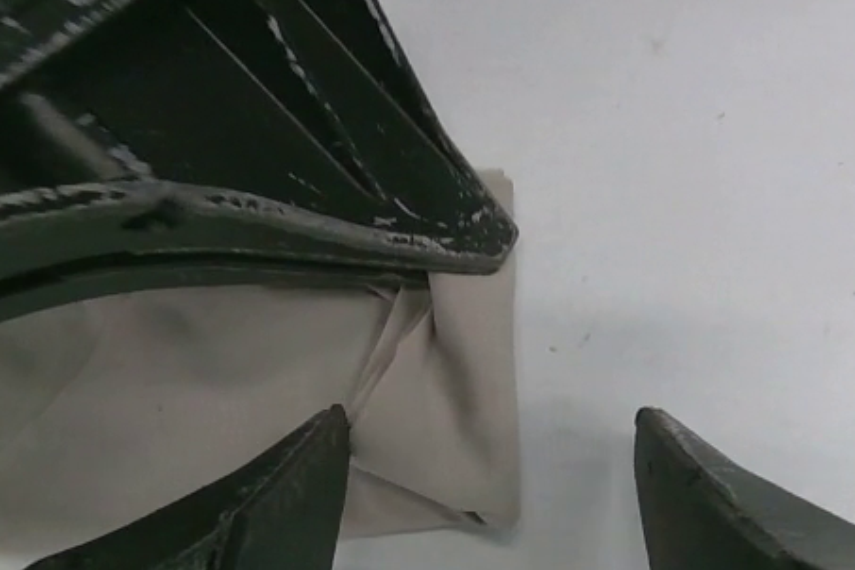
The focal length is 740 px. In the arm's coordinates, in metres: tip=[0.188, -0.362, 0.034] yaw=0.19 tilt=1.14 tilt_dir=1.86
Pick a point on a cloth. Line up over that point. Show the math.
Cloth: at (72, 419)
Going straight down, the gripper lands at: (504, 438)
Offset right in the image: about -0.116 m
Offset up in the image: about 0.009 m
Image right, in the arm's axes = (cos(yaw), sin(yaw)) = (cos(0.19), sin(0.19)) = (0.982, 0.189)
Image up, in the arm's axes = (-sin(yaw), cos(yaw)) = (-0.189, 0.982)
Move = offset right * image right + offset up * image up = -0.116 * (0.982, 0.189) + 0.009 * (-0.189, 0.982) = (-0.116, -0.013) m
Goal = tip + move = (0.188, -0.362) + (-0.116, -0.013) = (0.072, -0.375) m
Distance to move = sqrt((-0.116)^2 + (-0.013)^2) = 0.117 m
Lined up before the move (within 0.02 m)? 0.117 >= 0.02, so no
